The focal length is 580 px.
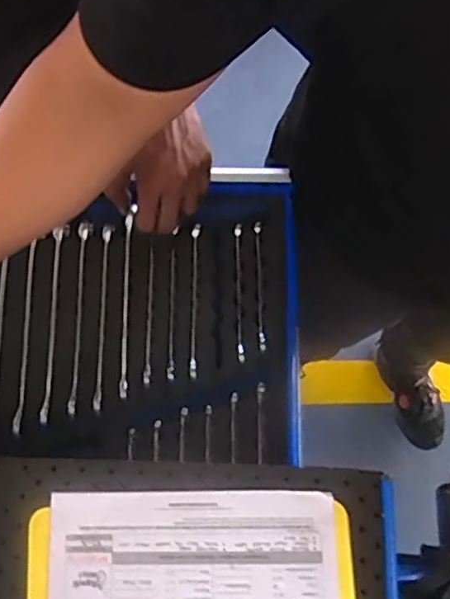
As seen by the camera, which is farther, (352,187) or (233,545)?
(352,187)

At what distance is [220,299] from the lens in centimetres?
64.2

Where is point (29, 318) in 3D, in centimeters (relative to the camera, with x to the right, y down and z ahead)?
(-20.9, 2.0, 60.4)

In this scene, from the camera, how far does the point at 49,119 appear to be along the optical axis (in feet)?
1.379

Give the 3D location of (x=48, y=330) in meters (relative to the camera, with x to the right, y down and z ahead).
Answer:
(-0.189, 0.033, 0.607)

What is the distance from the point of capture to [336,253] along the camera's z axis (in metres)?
0.669

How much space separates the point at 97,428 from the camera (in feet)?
1.918

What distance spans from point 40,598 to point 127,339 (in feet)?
0.902

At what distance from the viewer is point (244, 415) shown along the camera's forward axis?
24.12 inches

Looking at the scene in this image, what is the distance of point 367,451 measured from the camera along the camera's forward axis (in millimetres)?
1403

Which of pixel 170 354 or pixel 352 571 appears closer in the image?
pixel 352 571

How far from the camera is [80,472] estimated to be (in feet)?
1.418

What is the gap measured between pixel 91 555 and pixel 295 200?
0.420m

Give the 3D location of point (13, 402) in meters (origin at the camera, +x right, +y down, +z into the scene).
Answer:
(-0.221, 0.107, 0.586)

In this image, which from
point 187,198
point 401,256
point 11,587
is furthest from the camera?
point 401,256

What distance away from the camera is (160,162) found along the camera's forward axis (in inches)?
22.11

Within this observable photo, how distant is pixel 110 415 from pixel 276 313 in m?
0.208

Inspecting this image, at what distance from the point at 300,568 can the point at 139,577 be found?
0.118 meters

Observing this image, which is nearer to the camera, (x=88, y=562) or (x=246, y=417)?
(x=88, y=562)

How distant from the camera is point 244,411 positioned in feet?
2.010

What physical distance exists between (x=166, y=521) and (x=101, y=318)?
260 millimetres

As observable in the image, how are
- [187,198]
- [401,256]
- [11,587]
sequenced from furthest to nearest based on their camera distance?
[401,256] → [187,198] → [11,587]
